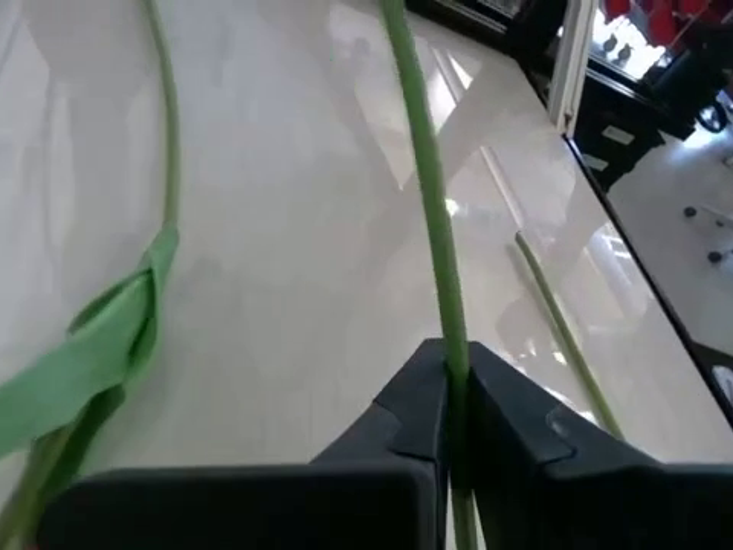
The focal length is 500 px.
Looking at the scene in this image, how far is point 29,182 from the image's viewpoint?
0.17 m

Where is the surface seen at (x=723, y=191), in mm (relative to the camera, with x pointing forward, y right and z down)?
(3304, 2545, -595)

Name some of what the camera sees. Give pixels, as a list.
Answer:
- green stem (449, 310)

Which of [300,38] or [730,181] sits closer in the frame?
[300,38]

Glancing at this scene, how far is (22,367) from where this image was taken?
0.448 ft

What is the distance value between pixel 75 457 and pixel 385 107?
0.806ft

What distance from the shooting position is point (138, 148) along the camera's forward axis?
0.20 meters

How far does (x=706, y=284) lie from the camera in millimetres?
2288

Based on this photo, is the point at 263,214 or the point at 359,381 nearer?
the point at 359,381

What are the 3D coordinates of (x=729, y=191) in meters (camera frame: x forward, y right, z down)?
(3.330, 2.613, -0.600)

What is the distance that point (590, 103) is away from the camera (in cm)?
51.3

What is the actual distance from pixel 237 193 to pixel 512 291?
0.461 ft

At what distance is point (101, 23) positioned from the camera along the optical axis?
9.20 inches

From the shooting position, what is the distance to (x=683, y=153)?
135.99 inches

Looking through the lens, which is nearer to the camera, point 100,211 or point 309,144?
point 100,211

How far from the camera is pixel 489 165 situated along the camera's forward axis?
31.8 cm

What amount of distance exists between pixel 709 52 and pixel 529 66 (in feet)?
0.75

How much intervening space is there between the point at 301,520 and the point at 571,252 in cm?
29.7
